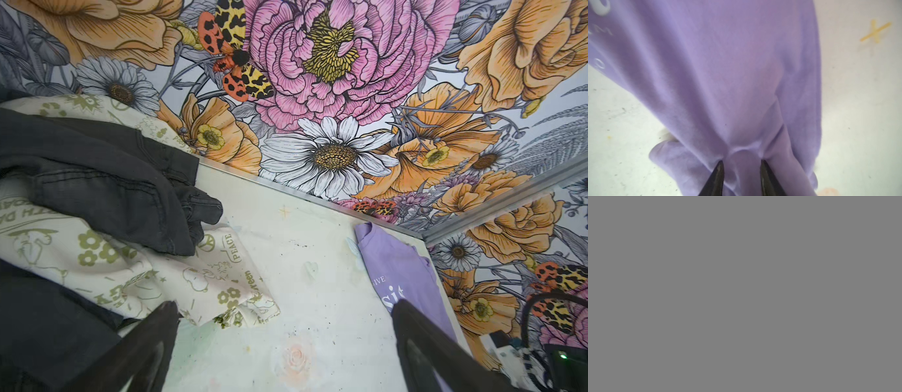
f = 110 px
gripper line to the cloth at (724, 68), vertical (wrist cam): Up: 70mm.
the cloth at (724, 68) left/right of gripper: Left.
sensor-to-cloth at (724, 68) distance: 97mm.
